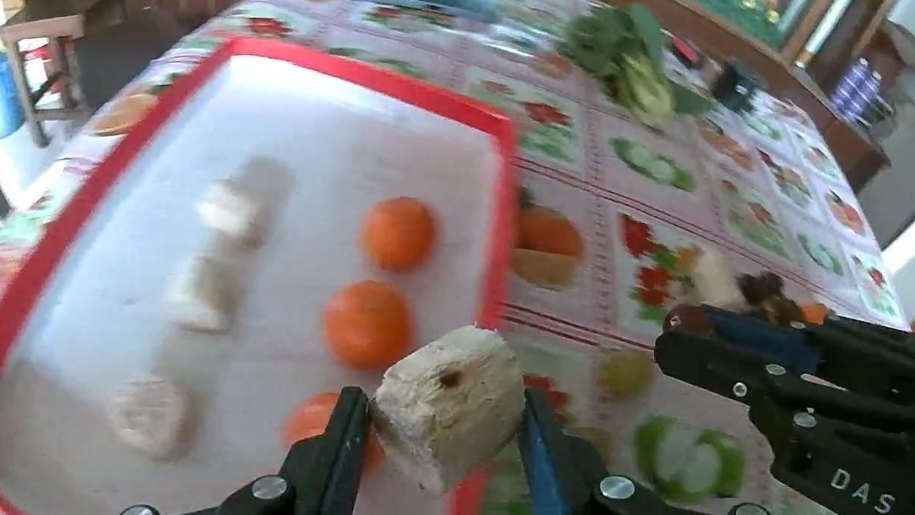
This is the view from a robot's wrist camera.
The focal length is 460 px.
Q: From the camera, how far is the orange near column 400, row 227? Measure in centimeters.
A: 19.9 cm from the camera.
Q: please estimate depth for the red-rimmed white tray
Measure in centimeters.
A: Roughly 26.0 cm from the viewpoint.
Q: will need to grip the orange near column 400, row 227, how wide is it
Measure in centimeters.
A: 3.3 cm wide.
